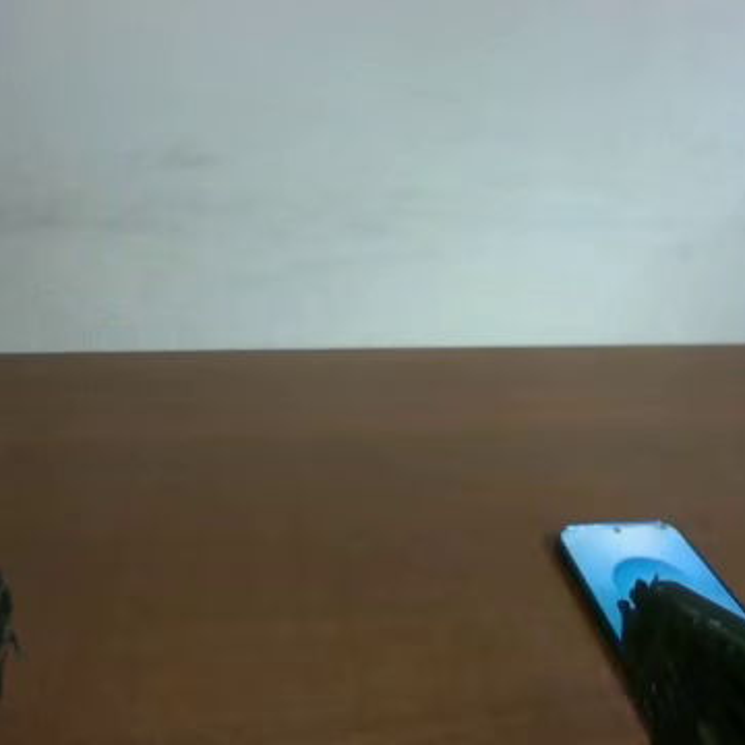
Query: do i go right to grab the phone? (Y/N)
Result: Y
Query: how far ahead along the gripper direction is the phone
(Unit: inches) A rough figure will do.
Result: 9 inches
